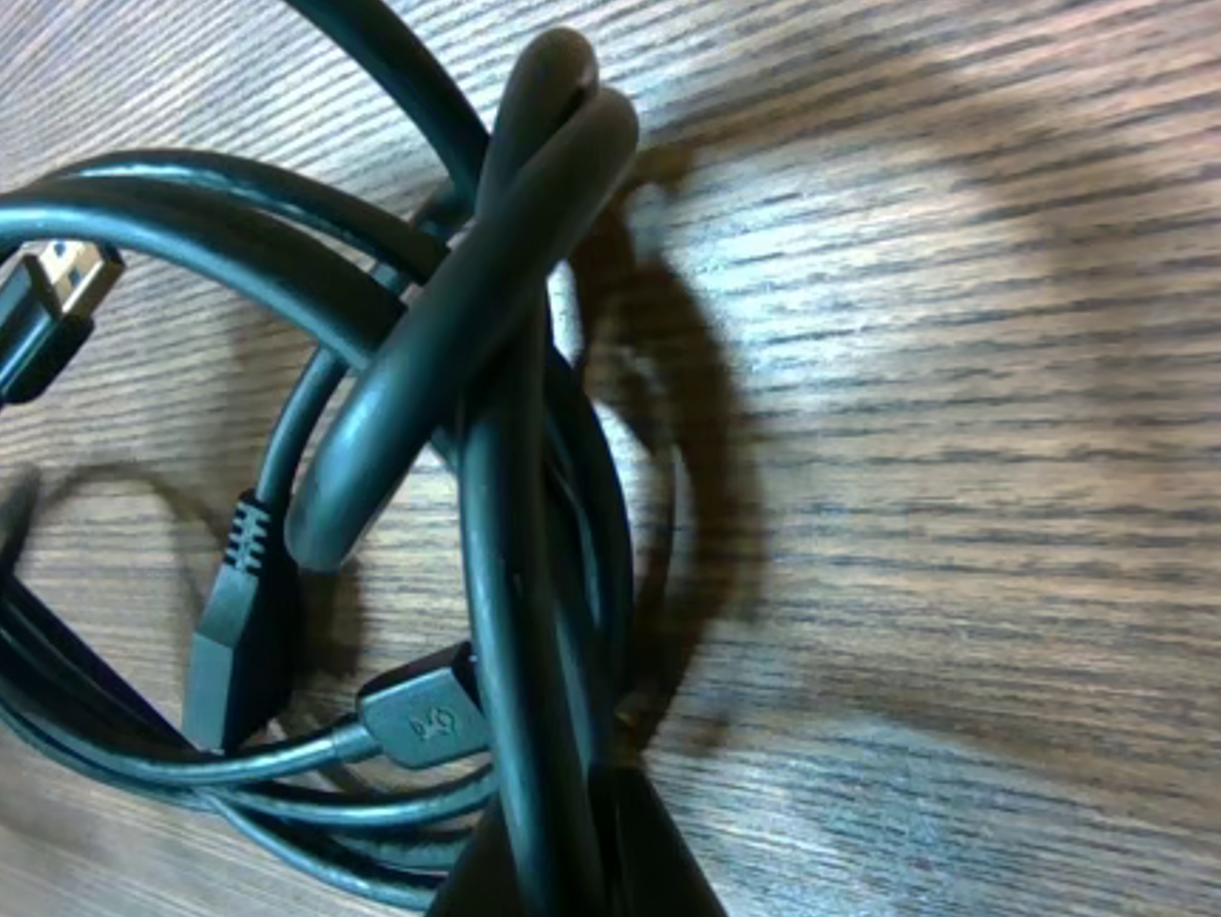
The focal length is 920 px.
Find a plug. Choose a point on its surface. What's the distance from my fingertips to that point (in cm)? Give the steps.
Where the fingertips would meet: at (579, 810), depth ≈ 9.5 cm
Plug: at (239, 668), depth ≈ 15.0 cm
Forward = object depth - fingertip depth = 15.0 - 9.5 = 5.5 cm
Right of the fingertips ≈ -5.6 cm
Down from the fingertips ≈ -0.3 cm
Total distance = sqrt(forward^2 + right^2 + down^2) = sqrt(5.5^2 + (-5.6)^2 + (-0.3)^2) = 7.9 cm
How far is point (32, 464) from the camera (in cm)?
21.7
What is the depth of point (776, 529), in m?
0.106
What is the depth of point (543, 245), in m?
0.069
